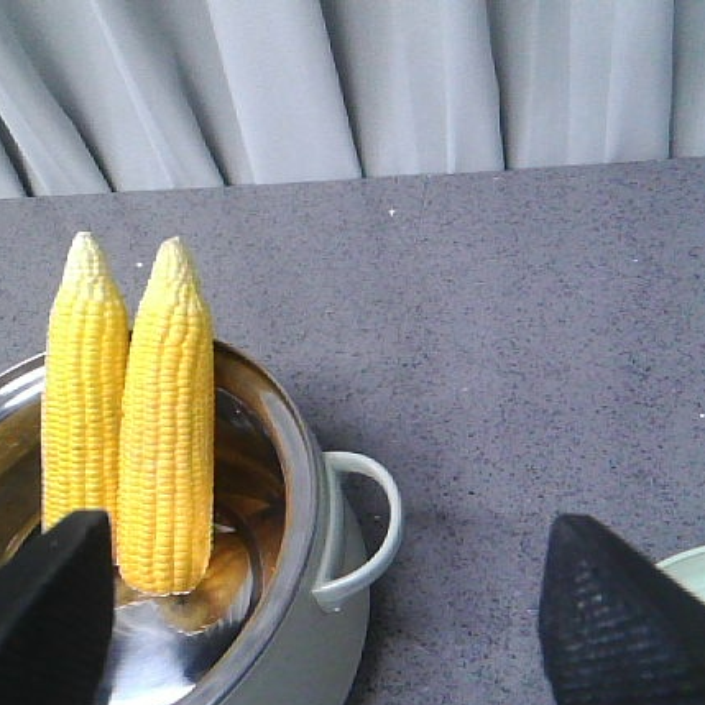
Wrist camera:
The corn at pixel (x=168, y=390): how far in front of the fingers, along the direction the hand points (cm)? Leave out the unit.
26.7
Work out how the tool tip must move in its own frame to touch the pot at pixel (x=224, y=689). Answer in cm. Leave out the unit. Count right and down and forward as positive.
-4.1, 16.0, 15.3
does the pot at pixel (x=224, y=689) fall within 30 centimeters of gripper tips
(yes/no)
Yes
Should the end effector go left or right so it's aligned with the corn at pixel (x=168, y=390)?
left
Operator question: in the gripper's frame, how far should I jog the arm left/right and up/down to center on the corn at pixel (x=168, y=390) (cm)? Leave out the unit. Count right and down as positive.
-7.8, 8.1
